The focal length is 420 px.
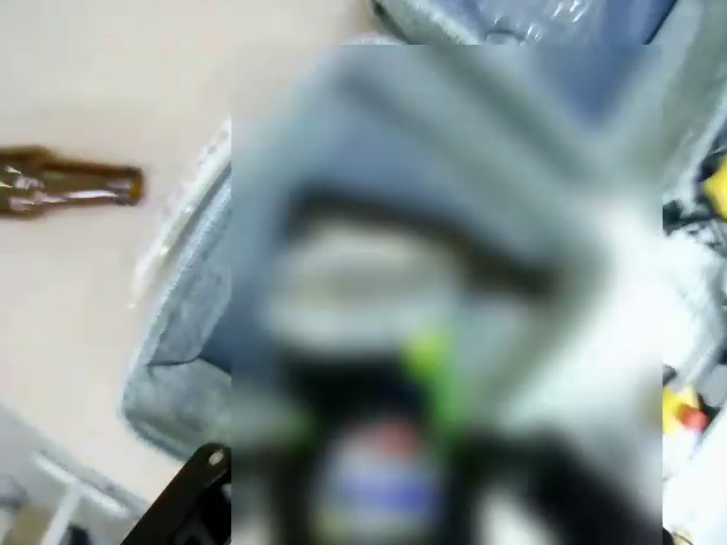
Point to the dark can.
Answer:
[380, 492]

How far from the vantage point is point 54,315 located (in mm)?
277

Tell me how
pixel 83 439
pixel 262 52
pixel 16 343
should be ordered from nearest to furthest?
pixel 262 52 < pixel 16 343 < pixel 83 439

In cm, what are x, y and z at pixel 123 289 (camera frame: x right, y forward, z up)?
(-18.2, 28.1, -1.2)

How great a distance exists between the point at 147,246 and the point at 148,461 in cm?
20.8

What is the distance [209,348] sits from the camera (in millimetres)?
297

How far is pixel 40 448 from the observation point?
31.1 cm

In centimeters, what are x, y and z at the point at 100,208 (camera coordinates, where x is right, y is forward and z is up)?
(-19.3, 26.2, 4.8)

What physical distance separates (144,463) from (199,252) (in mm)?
249

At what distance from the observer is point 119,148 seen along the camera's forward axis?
9.96 inches

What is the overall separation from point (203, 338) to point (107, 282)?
0.289 ft

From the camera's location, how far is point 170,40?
237 mm

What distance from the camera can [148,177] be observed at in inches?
10.32

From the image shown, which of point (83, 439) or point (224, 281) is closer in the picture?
point (224, 281)

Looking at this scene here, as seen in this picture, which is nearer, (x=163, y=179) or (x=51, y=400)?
(x=163, y=179)

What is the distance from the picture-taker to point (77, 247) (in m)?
0.27

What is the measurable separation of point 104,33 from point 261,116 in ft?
0.47

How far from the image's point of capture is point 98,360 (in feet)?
0.96
